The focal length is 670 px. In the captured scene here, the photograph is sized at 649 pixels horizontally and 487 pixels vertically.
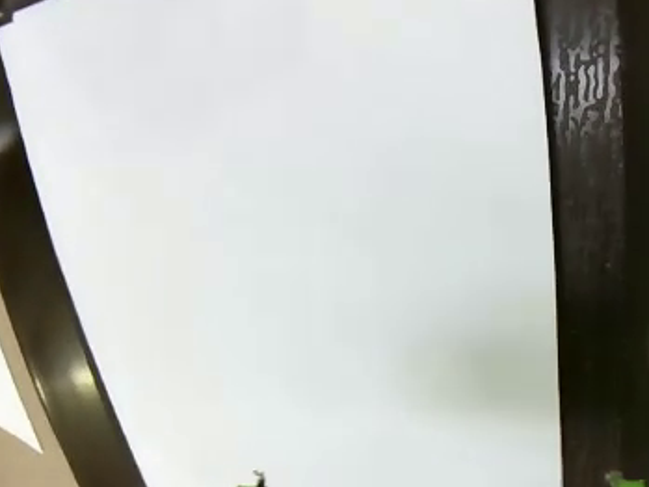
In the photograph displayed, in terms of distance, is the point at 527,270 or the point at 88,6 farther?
the point at 88,6

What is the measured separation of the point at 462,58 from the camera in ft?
0.496

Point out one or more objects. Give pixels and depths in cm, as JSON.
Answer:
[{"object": "sheet", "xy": [304, 251], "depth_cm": 20.4}]

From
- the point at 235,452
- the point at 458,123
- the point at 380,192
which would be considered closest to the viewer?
the point at 458,123

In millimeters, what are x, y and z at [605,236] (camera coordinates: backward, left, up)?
(-143, -63, 2)

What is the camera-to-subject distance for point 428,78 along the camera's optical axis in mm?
159

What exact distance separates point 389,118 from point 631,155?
62 millimetres

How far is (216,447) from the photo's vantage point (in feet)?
0.907

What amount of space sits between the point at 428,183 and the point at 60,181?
0.175 m

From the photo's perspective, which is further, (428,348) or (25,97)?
(25,97)

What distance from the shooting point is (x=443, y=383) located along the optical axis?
189 mm

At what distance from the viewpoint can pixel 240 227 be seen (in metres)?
0.217

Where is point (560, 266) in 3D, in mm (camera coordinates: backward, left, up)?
(-153, -56, -5)

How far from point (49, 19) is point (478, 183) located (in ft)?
0.608

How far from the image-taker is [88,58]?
236mm

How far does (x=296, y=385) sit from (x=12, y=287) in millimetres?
156

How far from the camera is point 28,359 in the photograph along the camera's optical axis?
1.004 ft

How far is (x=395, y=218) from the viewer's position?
0.587 ft
